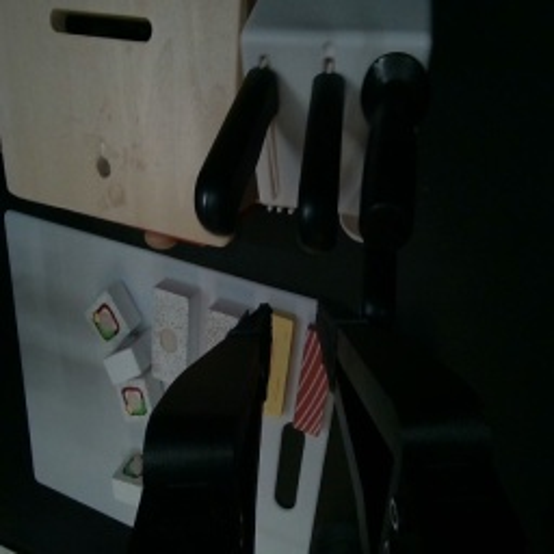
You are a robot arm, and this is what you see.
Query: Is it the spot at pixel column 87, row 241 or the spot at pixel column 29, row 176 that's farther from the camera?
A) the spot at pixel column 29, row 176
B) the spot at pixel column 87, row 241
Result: B
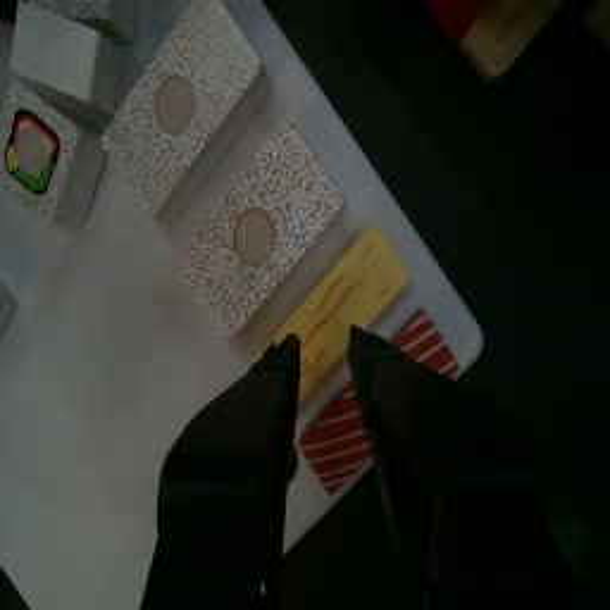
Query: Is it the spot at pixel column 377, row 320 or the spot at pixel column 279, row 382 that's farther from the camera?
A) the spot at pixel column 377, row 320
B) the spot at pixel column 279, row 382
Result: A
